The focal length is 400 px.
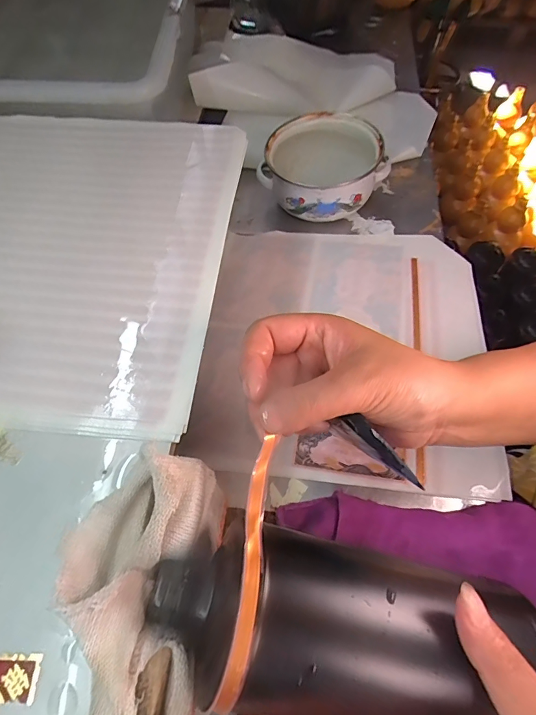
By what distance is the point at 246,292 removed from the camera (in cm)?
46.0

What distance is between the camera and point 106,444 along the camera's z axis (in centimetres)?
23.7

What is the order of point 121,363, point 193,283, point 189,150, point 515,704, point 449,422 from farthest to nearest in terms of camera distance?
point 189,150 > point 193,283 > point 121,363 > point 449,422 > point 515,704

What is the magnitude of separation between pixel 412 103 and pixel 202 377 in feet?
1.795

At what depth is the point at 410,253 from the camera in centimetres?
46.5

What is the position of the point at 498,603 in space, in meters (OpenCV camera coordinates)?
(0.129, 0.138, 0.227)

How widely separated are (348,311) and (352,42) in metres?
0.573

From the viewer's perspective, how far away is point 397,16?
698mm

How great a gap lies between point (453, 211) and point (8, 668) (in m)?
1.259

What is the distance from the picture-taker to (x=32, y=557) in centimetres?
21.1

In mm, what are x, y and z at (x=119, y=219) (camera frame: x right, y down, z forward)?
(-119, -111, 324)

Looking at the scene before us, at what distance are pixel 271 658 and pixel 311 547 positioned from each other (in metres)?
0.052

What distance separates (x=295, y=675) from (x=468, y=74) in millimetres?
2260

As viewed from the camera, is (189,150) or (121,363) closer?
(121,363)

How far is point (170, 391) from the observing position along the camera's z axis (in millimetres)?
251

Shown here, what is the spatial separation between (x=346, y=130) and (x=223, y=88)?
18.5 cm

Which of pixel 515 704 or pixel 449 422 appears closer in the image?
pixel 515 704

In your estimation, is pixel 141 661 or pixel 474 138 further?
pixel 474 138

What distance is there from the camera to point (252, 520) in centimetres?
19.3

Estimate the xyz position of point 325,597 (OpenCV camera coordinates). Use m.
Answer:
(0.028, 0.117, 0.196)

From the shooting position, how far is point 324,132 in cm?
50.0

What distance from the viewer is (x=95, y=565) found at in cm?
18.7

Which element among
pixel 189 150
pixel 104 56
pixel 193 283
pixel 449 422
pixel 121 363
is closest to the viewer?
pixel 449 422
